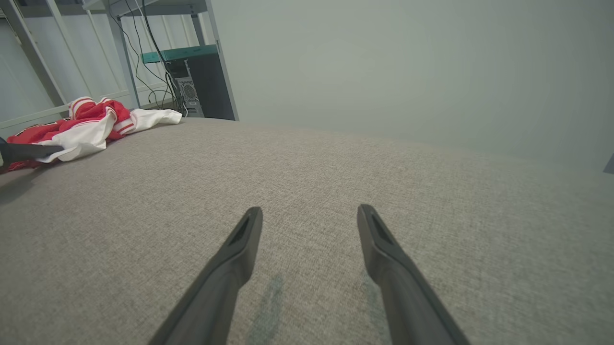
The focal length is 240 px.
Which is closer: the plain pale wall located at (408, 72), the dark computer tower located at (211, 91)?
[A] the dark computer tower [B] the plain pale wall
B
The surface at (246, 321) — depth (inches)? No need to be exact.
4 inches.
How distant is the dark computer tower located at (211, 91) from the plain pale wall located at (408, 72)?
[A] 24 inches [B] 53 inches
B
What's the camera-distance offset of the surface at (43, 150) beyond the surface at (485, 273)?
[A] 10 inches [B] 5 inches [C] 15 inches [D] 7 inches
D
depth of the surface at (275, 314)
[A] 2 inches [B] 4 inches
B
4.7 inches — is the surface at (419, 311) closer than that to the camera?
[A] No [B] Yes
B
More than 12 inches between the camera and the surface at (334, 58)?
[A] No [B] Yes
B
